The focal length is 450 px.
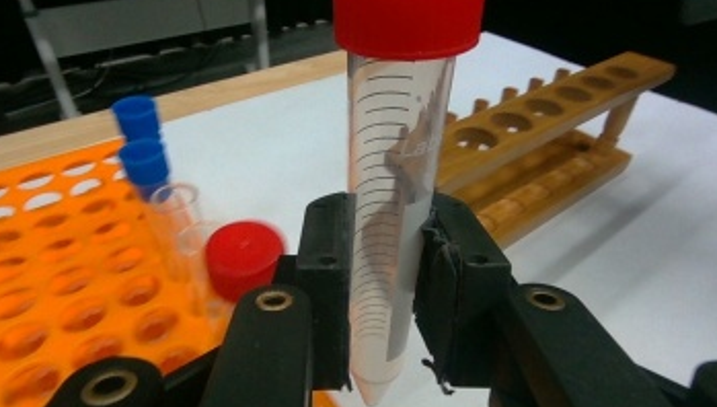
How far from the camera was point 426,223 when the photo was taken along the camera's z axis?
0.080m

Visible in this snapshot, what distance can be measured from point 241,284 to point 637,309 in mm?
245

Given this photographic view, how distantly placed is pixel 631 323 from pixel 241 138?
30.7 centimetres

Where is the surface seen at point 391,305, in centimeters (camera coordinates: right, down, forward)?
(0.7, 2.1, 9.0)

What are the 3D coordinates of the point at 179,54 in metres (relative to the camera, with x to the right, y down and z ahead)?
(-0.845, -0.703, 2.078)

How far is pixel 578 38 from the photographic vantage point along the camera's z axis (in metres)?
1.046

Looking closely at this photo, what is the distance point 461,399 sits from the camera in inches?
8.17

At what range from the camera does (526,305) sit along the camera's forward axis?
6.6 centimetres

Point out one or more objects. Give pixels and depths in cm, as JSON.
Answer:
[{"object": "orange rack", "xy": [17, 278], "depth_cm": 18.7}, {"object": "red cap", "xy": [409, 15], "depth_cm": 5.9}]

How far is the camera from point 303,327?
0.203 feet

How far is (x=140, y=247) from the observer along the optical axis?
0.674ft

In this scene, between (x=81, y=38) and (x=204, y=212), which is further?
(x=81, y=38)

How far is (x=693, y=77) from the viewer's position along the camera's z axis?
0.856m

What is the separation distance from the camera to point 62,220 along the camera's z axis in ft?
0.730

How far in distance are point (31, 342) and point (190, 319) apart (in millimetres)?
63

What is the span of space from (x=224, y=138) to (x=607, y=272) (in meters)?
0.300

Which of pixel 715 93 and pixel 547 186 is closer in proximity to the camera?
pixel 547 186

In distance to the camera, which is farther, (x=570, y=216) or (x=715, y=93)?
(x=715, y=93)
